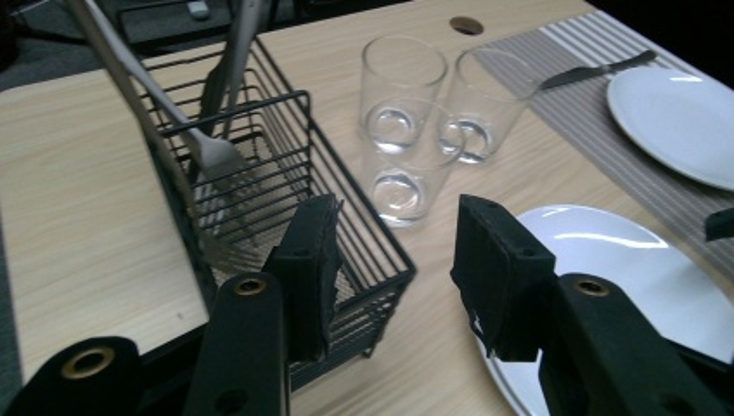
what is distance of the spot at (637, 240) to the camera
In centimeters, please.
32.0 centimetres
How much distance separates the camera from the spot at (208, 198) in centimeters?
23.3 centimetres
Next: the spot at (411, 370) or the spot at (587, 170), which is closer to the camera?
the spot at (411, 370)
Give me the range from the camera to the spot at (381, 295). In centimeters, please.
15.4 centimetres
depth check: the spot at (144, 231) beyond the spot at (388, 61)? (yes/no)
no
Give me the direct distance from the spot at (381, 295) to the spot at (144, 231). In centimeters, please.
23.0 centimetres
